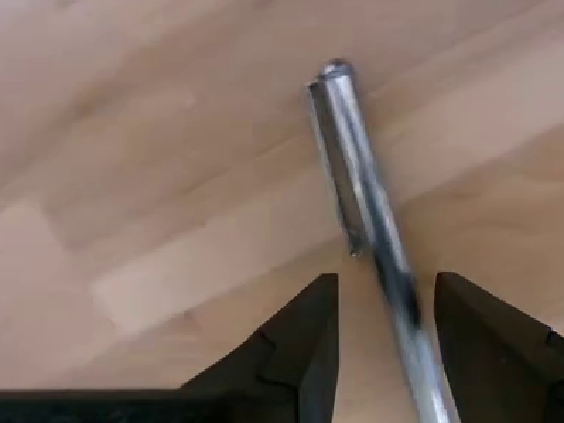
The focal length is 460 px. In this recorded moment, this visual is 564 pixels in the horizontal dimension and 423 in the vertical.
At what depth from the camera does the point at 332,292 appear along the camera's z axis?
0.303ft

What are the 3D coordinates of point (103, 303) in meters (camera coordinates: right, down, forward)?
(-0.044, 0.023, 0.123)

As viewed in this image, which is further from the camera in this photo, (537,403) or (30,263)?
(30,263)

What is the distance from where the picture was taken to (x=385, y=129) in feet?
0.34

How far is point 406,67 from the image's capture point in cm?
10.1

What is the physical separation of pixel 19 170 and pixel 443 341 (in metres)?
0.11

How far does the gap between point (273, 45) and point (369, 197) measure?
0.133 feet

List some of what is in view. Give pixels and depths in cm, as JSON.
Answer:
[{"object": "thin silver rod", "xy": [362, 198], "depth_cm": 10.5}]

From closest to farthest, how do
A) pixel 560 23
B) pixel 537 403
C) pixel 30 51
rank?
pixel 537 403 < pixel 560 23 < pixel 30 51

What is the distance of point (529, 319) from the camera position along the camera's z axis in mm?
73

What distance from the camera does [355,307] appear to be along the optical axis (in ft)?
0.37

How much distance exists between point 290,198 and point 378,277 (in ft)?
0.09

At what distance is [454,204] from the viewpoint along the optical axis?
104 millimetres

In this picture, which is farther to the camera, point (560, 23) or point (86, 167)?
point (86, 167)

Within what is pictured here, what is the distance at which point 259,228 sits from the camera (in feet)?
0.37

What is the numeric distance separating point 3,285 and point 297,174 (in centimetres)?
8.1

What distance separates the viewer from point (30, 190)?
0.12 meters

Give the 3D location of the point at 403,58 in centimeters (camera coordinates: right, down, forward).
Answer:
(2.8, -3.4, 10.1)
